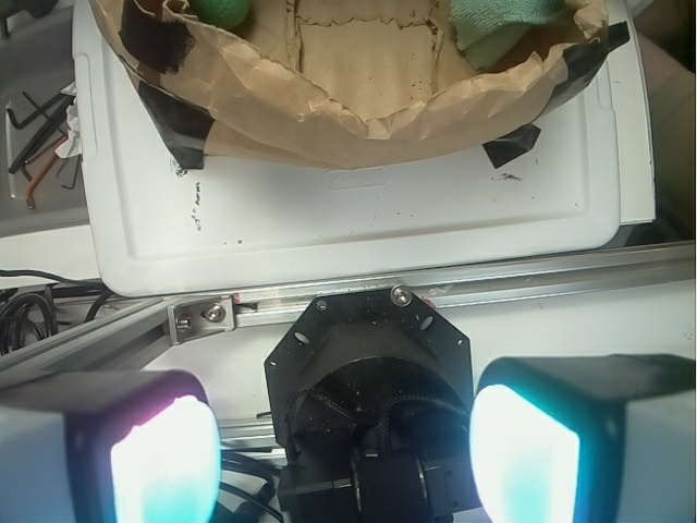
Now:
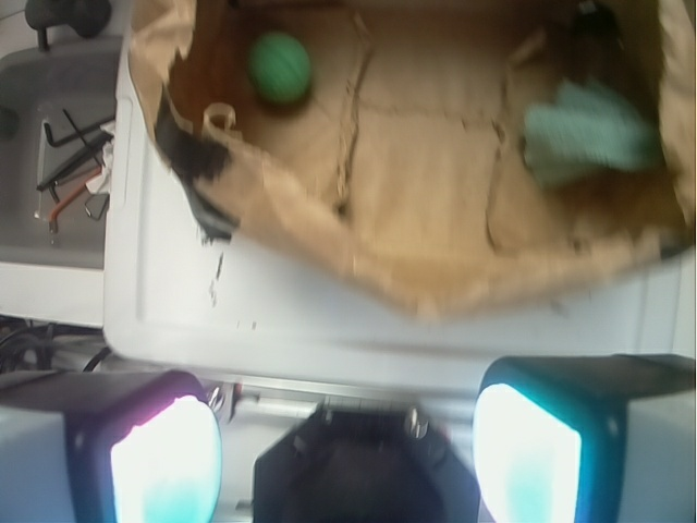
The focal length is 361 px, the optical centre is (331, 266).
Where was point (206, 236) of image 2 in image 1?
[180, 168]
